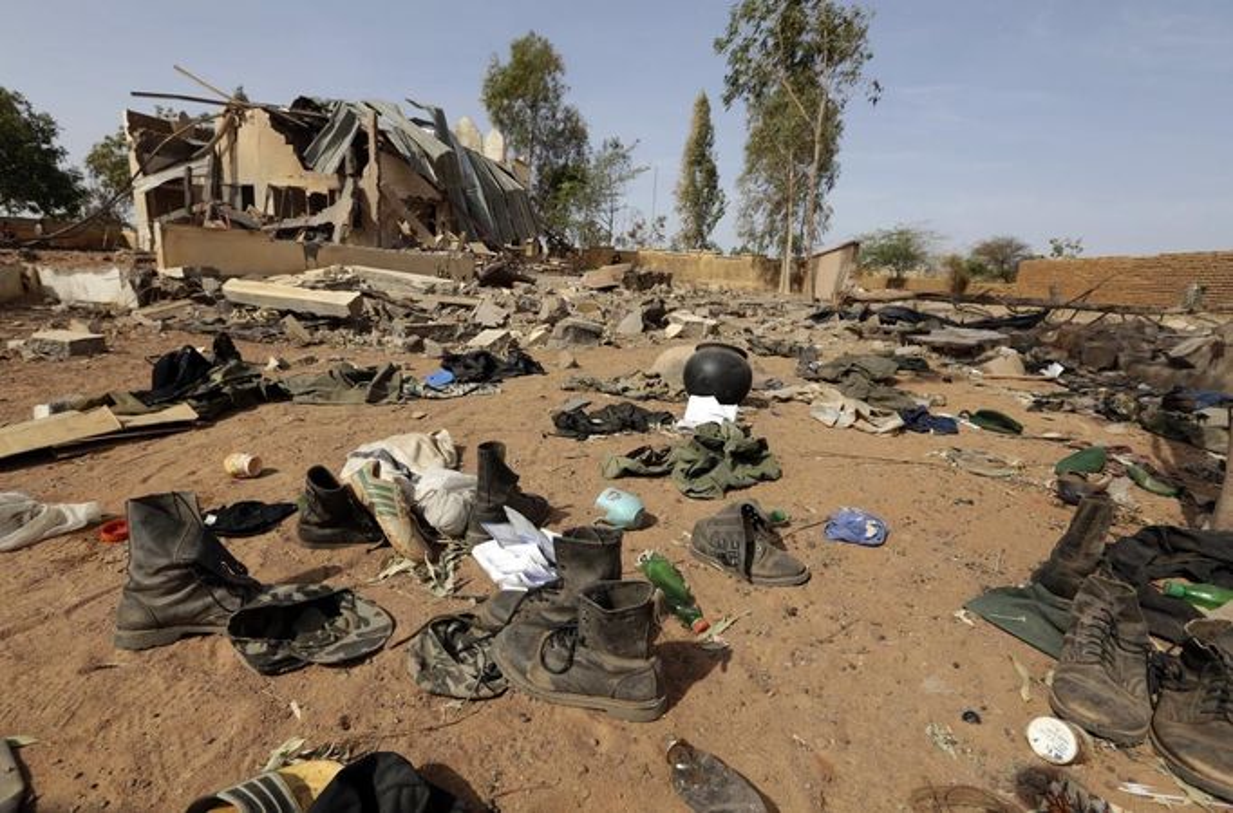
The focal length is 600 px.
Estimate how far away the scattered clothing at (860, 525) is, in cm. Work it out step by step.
Edge pixels: (826, 521), (888, 532)
Actual span ≈ 35.5 cm
Apparent span = √((888 − 826)² + (532 − 521)²) = 63 px
Distance = focal length × actual span / apparent span = 600 × 35.5 / 63 = 338.1 cm
